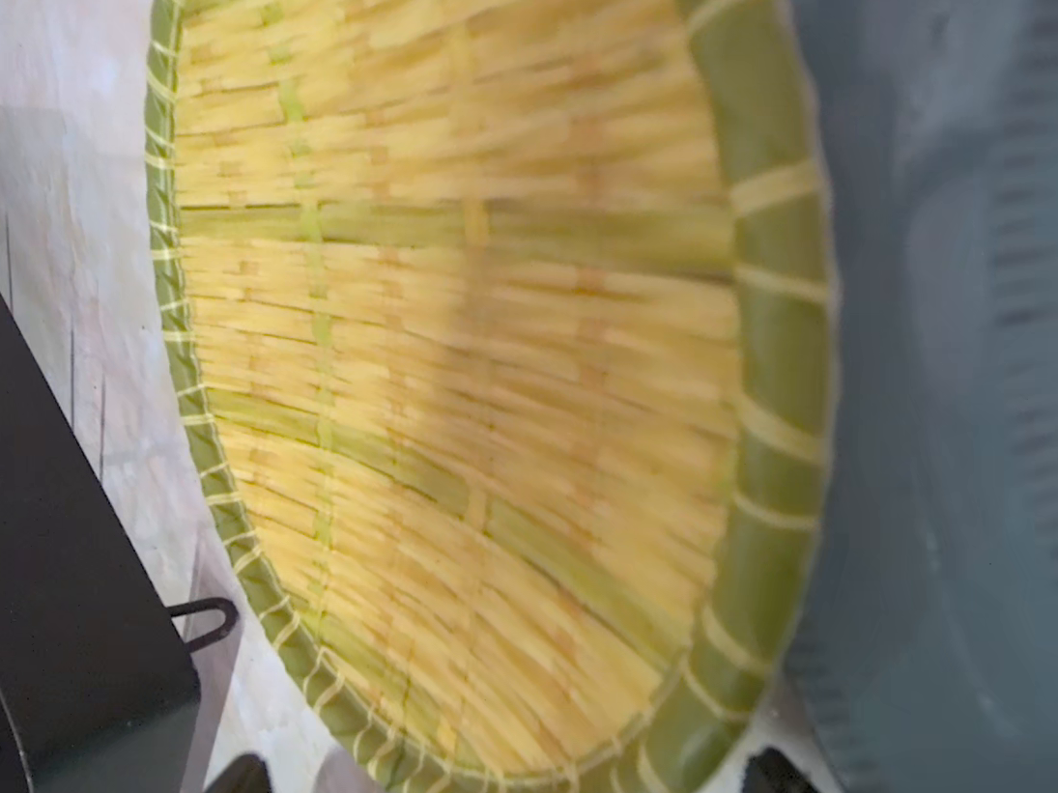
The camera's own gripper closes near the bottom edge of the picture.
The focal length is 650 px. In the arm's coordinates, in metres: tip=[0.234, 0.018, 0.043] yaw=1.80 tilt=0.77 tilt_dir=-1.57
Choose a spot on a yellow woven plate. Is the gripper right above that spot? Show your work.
Yellow woven plate: at (454, 340)
Spot straight below the gripper: (559, 733)
Gap right in the image: about -0.035 m
Gap up in the image: about 0.053 m
Image right, in the arm's axes = (cos(yaw), sin(yaw)) = (cos(1.80), sin(1.80)) = (-0.227, 0.974)
Image up, in the arm's axes = (-sin(yaw), cos(yaw)) = (-0.974, -0.227)
Move = gap right * image right + gap up * image up = -0.035 * (-0.227, 0.974) + 0.053 * (-0.974, -0.227) = (-0.044, -0.046) m
Target = tip + move = (0.234, 0.018) + (-0.044, -0.046) = (0.190, -0.028) m
Distance to move = sqrt((-0.044)^2 + (-0.046)^2) = 0.064 m
Lined up (within 0.02 m)? 0.064 >= 0.02, so no
